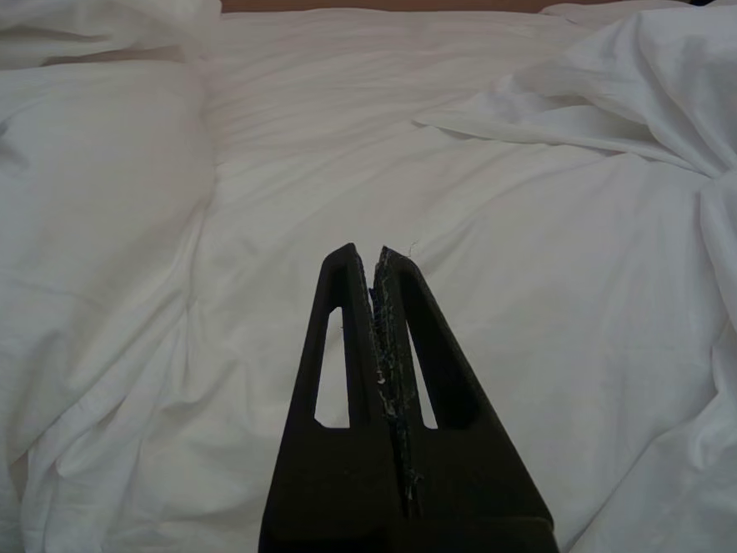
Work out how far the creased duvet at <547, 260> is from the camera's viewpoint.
0.407 m
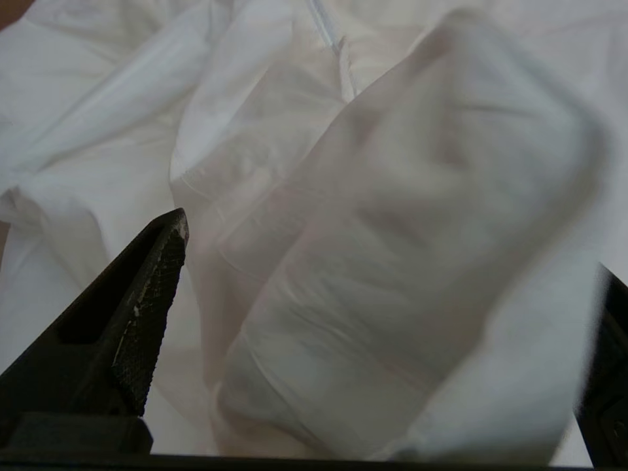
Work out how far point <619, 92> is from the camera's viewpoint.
0.451 m
